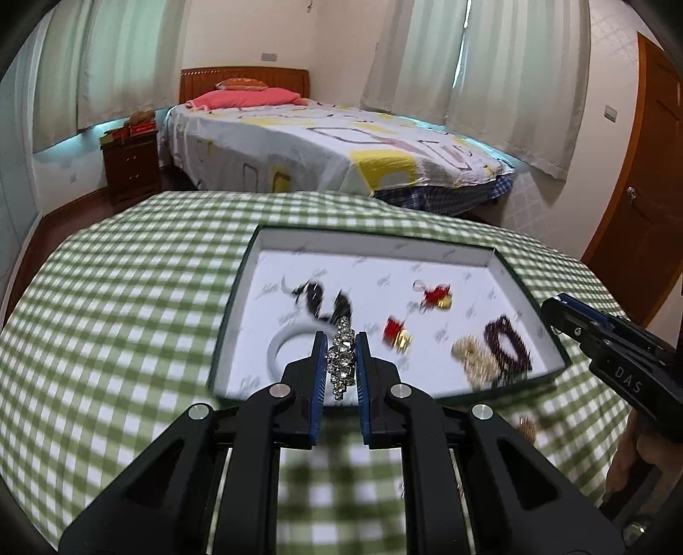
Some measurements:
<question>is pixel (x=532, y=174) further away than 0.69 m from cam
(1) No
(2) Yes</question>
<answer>2</answer>
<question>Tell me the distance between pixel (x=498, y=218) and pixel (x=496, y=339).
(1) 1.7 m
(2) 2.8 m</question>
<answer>1</answer>
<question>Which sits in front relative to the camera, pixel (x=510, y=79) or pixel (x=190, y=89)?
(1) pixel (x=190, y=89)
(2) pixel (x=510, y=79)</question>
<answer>2</answer>
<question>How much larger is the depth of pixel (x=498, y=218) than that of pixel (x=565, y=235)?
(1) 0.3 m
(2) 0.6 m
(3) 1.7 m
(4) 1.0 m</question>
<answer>1</answer>
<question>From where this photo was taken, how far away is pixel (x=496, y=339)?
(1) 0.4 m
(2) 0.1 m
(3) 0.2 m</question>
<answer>3</answer>
